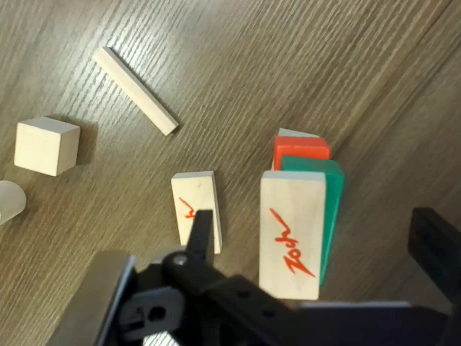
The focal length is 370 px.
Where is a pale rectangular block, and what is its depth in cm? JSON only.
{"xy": [292, 190], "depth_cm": 17.0}
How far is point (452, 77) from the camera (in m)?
0.234
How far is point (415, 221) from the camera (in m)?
0.159
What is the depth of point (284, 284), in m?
0.184
